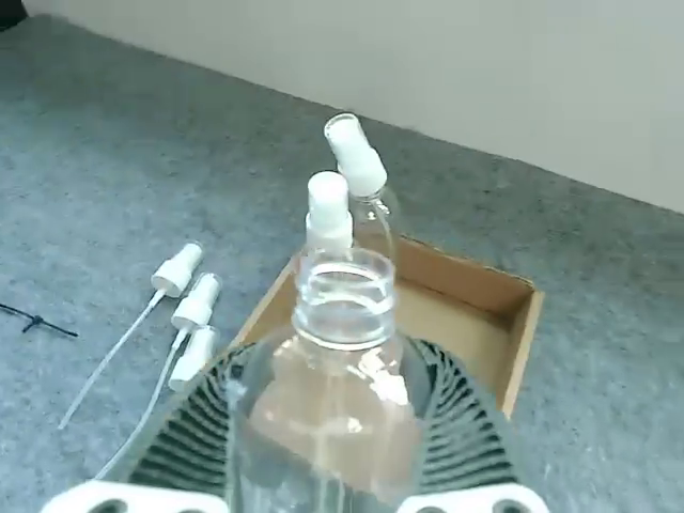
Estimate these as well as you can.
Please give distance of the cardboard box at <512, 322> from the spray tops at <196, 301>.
The distance from the cardboard box at <512, 322> to the spray tops at <196, 301> is 209 millimeters.

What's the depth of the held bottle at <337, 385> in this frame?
The held bottle at <337, 385> has a depth from the camera of 103 millimeters.

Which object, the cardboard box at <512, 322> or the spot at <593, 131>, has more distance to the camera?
Of the cardboard box at <512, 322> and the spot at <593, 131>, the one farther from the camera is the spot at <593, 131>.

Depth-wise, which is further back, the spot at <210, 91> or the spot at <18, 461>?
Between the spot at <210, 91> and the spot at <18, 461>, the more distant from the lens is the spot at <210, 91>.

